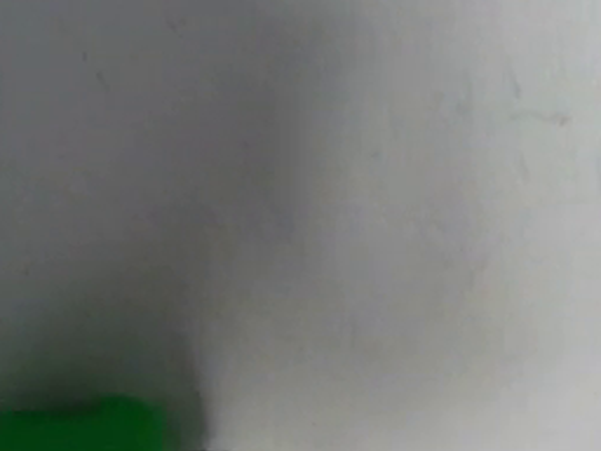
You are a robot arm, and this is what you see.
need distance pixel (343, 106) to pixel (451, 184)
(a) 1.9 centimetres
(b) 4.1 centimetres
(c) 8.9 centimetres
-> a
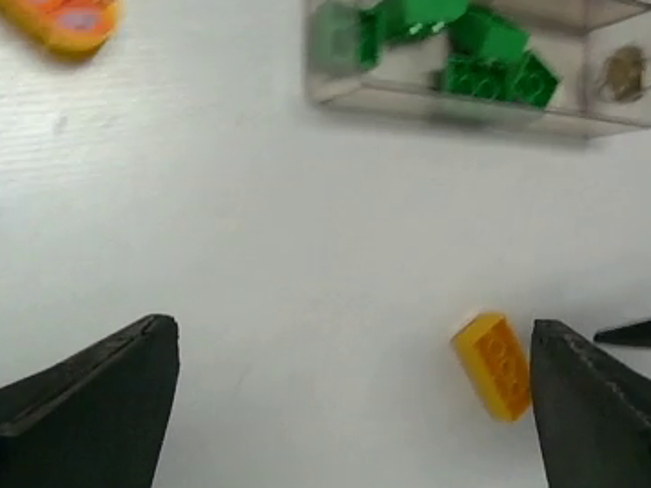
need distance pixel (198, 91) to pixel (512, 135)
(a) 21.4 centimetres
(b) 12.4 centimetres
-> a
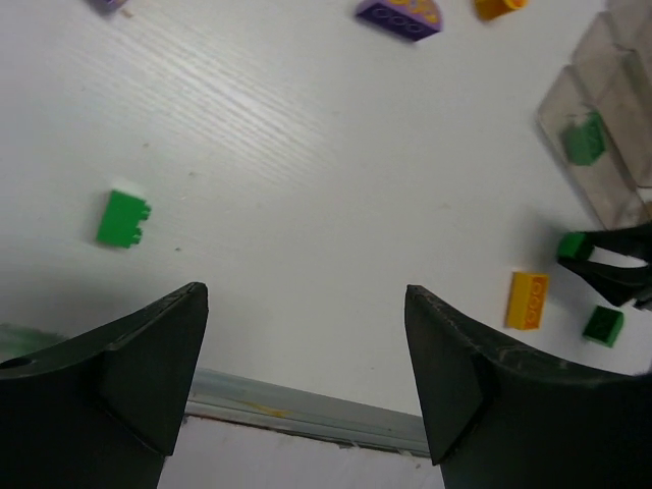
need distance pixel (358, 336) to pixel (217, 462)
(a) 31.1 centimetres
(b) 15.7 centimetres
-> b
